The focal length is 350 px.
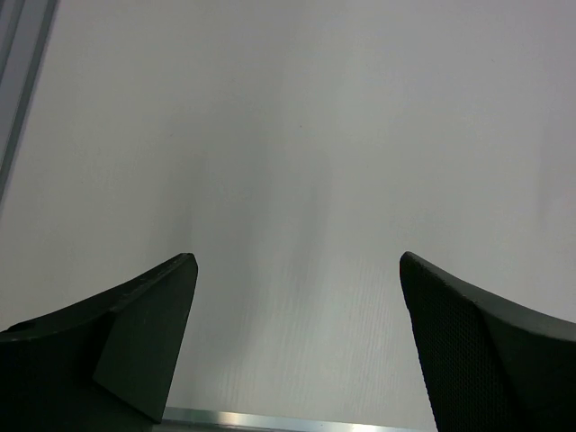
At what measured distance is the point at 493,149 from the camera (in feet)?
1.380

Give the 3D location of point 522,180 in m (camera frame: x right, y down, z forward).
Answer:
(0.279, -0.044, 0.422)

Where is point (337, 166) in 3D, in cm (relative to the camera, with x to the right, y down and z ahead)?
(4.9, -5.4, 38.5)

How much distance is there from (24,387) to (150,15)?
40.9 centimetres

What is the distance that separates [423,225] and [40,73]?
42.9cm

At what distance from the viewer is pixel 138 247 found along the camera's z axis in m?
0.341

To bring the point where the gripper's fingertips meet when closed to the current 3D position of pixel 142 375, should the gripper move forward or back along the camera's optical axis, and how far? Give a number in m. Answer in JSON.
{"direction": "back", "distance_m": 0.047}

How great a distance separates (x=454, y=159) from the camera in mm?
410

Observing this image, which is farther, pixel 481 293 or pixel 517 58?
pixel 517 58

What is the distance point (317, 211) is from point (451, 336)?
28.2cm

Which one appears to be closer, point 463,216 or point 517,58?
point 463,216

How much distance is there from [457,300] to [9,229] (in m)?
0.387

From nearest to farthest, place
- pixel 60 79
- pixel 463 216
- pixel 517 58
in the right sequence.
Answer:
pixel 60 79, pixel 463 216, pixel 517 58

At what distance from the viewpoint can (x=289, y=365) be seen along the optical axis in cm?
35.1

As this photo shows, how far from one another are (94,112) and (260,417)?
345mm

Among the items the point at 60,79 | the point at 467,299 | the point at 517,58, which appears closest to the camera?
the point at 467,299

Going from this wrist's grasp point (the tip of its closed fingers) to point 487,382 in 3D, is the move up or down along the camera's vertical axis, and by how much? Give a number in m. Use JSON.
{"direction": "down", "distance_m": 0.018}

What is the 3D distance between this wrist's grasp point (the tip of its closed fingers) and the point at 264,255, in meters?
0.214

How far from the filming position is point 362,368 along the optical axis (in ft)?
1.189

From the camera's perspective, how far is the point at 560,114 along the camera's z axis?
17.46 inches

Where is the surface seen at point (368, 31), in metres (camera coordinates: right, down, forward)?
(0.090, -0.219, 0.413)

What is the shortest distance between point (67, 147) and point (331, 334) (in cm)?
32.4

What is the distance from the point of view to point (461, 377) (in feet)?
0.298

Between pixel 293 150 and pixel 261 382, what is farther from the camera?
pixel 293 150

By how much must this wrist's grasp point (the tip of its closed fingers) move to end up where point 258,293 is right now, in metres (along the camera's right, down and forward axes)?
(-0.035, 0.059, 0.205)

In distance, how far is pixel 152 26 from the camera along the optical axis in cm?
37.1

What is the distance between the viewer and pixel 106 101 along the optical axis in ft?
1.160
